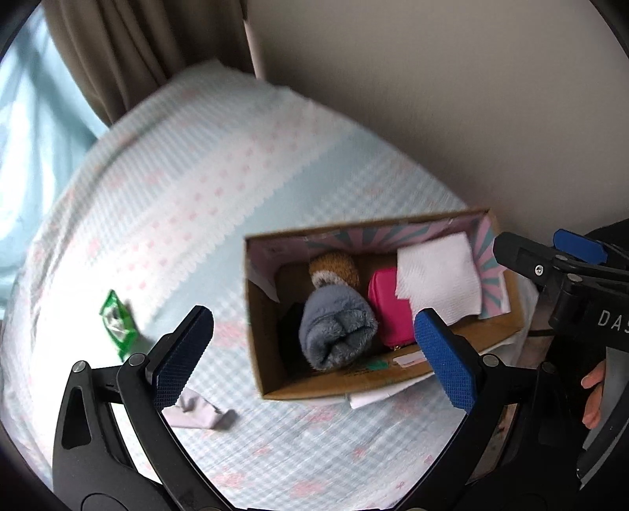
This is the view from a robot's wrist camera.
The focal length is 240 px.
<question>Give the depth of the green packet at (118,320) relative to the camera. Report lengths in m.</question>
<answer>0.300</answer>
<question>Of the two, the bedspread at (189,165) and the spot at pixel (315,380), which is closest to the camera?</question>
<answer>spot at pixel (315,380)</answer>
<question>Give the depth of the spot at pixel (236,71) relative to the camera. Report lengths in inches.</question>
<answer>21.0</answer>
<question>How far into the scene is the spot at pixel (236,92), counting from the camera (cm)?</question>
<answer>50.1</answer>
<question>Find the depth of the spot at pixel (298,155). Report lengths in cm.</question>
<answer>44.6</answer>
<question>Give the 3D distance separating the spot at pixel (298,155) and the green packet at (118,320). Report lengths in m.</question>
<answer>0.457</answer>
